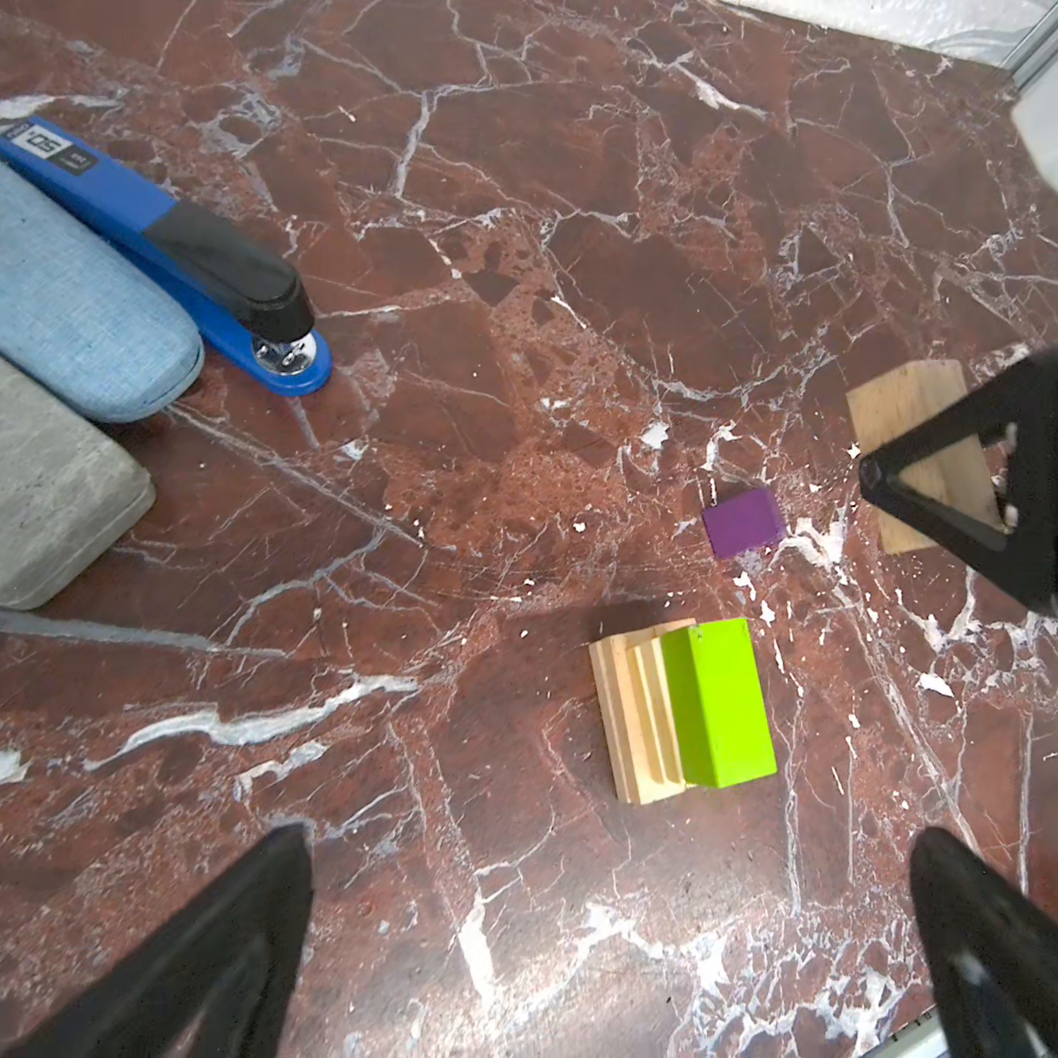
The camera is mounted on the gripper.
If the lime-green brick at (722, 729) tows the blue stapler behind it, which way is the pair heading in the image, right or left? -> Right
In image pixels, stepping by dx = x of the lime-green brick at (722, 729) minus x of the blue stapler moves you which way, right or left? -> Right
